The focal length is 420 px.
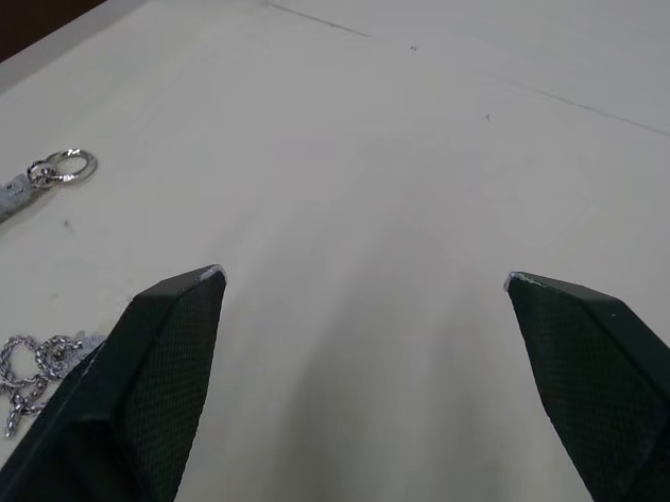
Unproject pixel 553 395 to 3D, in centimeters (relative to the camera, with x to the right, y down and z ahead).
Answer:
(4.4, 2.9, 8.2)

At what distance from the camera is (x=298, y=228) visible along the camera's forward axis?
16.4cm

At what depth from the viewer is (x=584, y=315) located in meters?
0.07

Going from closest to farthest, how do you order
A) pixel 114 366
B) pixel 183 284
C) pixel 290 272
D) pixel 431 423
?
1. pixel 114 366
2. pixel 183 284
3. pixel 431 423
4. pixel 290 272

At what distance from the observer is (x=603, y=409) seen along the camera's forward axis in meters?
0.07

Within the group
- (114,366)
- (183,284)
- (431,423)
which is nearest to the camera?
(114,366)

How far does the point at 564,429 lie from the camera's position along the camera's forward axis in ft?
0.26

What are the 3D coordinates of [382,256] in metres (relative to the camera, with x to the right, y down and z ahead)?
(0.018, 0.002, 0.158)

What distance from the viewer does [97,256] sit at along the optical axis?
6.06 inches

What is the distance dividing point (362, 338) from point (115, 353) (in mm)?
91

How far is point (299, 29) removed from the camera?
24.1 centimetres

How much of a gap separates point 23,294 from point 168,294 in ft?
0.35

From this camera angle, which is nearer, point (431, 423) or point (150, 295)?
point (150, 295)

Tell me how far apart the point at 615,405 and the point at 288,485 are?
8.6 centimetres

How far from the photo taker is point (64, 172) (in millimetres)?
175

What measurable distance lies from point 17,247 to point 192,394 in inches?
4.86

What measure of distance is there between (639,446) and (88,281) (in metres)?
0.16

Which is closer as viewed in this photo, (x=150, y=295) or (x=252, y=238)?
(x=150, y=295)

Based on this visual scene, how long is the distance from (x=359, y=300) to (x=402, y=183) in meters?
0.06

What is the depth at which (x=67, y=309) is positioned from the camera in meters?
0.14

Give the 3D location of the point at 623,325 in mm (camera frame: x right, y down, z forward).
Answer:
(48, 12, 69)

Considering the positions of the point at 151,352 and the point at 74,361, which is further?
the point at 74,361

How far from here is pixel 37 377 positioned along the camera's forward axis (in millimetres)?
129
